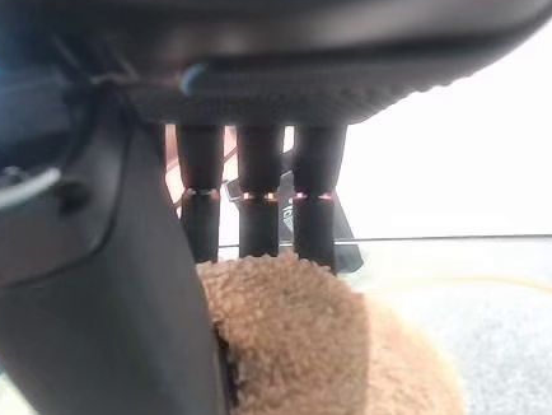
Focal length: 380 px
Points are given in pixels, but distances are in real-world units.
(1) How far is the point at (x=164, y=204) away from the point at (x=210, y=316)? Write numbers in words.
Solution: Twenty-nine millimetres.
(2) Which is the more distant of the point at (x=176, y=278) and the point at (x=243, y=381)?
Solution: The point at (x=243, y=381).
(3) What is the Euclidean distance between the point at (x=171, y=303) and the point at (x=243, y=381)? Write numbers in words.
Solution: Thirty-five millimetres.
(4) Estimate how far the point at (x=176, y=278) lies from the point at (x=195, y=393) in the physical scene. Write numbers in words.
Solution: Twenty-three millimetres.
(5) Of the point at (x=171, y=303) and the point at (x=321, y=147), which lies nearer to the camera?
Solution: The point at (x=171, y=303).
(6) Checking: how far is the point at (x=210, y=316) from my camera right now? Write numbers in words.
Solution: Seventy-seven millimetres.
